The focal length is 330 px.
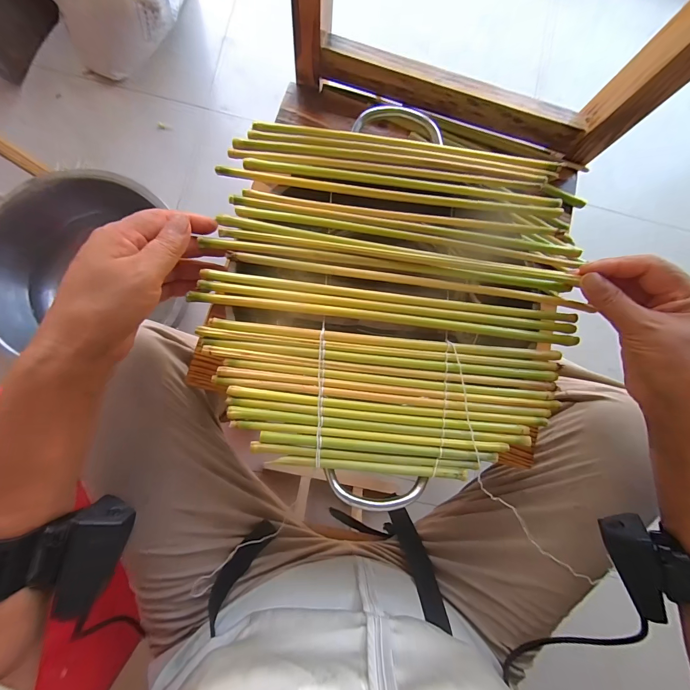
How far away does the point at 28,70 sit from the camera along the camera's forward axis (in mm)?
772

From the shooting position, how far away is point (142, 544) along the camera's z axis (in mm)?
292

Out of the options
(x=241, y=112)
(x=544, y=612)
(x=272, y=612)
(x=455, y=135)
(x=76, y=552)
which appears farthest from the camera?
(x=241, y=112)

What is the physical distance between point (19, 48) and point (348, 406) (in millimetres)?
1196

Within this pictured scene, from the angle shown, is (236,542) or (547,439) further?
(547,439)

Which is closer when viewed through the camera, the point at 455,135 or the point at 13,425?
the point at 13,425

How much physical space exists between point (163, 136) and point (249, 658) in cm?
98.3

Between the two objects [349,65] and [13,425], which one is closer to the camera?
[13,425]

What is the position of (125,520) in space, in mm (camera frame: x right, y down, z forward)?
(-146, 117, 223)

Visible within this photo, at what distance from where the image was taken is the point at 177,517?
300mm

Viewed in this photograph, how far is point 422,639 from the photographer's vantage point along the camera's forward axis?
0.818ft

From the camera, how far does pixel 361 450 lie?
0.268 meters

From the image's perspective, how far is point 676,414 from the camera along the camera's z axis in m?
0.241

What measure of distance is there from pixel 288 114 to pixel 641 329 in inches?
15.63

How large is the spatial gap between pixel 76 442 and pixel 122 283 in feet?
0.369

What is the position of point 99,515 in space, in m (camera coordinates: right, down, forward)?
(-0.160, 0.111, 0.218)

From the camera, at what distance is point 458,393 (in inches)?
10.80

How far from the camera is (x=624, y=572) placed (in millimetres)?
261

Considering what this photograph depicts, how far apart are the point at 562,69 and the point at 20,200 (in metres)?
1.341

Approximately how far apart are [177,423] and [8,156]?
0.747 meters

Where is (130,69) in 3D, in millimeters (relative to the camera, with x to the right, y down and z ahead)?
(-517, -663, 806)

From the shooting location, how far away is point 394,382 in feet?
0.923

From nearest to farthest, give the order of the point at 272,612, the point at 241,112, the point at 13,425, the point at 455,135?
the point at 13,425 → the point at 272,612 → the point at 455,135 → the point at 241,112
